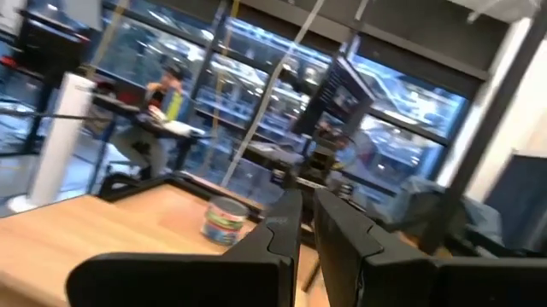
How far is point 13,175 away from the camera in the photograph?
6.820 ft

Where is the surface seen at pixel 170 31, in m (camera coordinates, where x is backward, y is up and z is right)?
(-3.084, 1.396, -1.179)

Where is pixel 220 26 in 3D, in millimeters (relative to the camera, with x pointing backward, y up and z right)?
(-3008, 1415, -606)

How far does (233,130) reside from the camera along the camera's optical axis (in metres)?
3.11

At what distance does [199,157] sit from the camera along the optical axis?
316.1 centimetres

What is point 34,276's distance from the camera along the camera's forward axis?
10.76 inches

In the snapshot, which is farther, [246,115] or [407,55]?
[246,115]

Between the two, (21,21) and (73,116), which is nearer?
(73,116)

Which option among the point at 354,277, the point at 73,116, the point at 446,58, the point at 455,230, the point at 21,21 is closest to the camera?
the point at 354,277

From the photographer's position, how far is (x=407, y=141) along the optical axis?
2.76 meters

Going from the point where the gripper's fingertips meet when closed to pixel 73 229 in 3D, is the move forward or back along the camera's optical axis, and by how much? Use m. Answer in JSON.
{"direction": "forward", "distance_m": 0.253}

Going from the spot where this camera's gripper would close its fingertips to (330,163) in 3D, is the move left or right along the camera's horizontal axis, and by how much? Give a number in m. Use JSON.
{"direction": "right", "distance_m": 0.113}

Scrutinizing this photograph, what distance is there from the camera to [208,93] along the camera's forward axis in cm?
311.9

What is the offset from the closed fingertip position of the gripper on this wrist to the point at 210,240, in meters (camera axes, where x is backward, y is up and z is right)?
(-0.469, -0.157, -0.146)

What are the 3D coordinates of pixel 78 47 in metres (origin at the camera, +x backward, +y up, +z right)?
(-1.991, 0.793, -1.435)

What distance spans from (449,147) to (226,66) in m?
2.45

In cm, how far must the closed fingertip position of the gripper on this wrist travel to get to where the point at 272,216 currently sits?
3.3

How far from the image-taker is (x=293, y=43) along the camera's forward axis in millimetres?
2889

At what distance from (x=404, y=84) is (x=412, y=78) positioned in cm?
8.8

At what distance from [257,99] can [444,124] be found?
190.2 centimetres

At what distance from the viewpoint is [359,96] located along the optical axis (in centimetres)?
110.6

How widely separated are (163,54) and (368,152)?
2507mm

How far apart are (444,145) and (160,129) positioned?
8.569 ft

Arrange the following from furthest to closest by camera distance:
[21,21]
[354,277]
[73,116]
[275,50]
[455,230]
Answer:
[275,50], [21,21], [73,116], [455,230], [354,277]

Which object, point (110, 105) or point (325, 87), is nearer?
point (325, 87)

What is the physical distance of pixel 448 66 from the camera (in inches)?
101.86

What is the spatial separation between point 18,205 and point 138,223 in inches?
78.48
